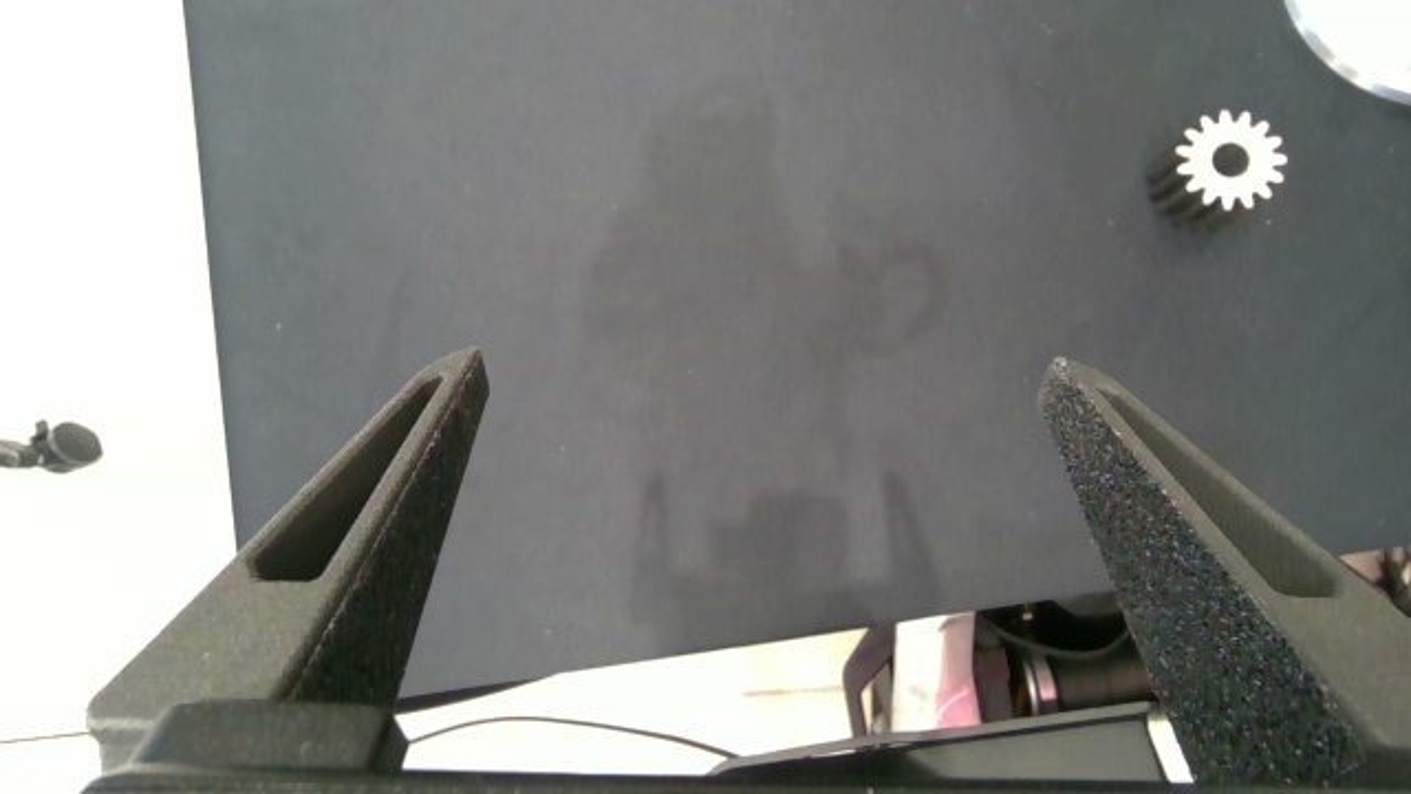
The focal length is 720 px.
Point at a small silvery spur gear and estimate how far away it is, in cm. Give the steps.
Position in the image: (1218, 173)
Opposite edges: (1207, 118), (1224, 209)
Size in pixels = sqrt((1224 - 1207)^2 + (209 - 118)^2) = 93 px
Physical size ≈ 4.0 cm
Distance from the camera = focal length * physical size / size in pixels = 720 * 4.0 / 93 = 31.0 cm
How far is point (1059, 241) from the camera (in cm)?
32.4
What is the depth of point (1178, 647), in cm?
8.8
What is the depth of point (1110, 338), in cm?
31.8
